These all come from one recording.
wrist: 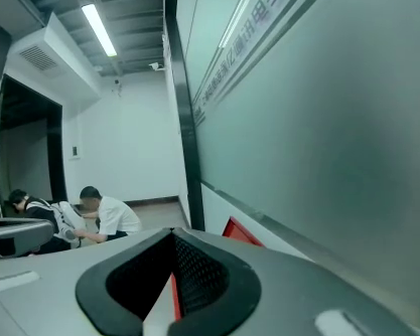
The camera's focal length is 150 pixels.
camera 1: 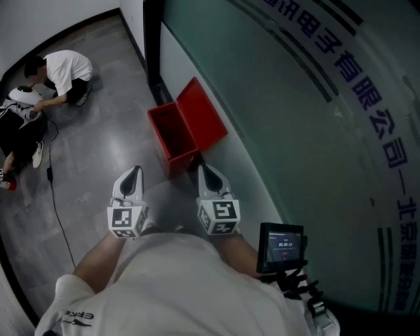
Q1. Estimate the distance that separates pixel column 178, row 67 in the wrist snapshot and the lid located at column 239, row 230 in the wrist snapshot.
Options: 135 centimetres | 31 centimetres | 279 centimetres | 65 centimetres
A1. 135 centimetres

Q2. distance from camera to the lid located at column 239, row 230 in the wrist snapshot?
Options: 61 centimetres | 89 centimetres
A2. 61 centimetres

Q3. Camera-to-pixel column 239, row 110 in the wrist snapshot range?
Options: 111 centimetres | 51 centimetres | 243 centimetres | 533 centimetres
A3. 51 centimetres

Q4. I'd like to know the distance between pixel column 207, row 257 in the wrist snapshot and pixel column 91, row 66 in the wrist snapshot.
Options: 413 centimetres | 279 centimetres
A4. 413 centimetres

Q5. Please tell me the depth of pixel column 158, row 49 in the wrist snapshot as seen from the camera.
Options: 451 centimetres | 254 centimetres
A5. 254 centimetres

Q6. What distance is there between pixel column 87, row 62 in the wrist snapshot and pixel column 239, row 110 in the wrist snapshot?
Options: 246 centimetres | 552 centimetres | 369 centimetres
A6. 369 centimetres

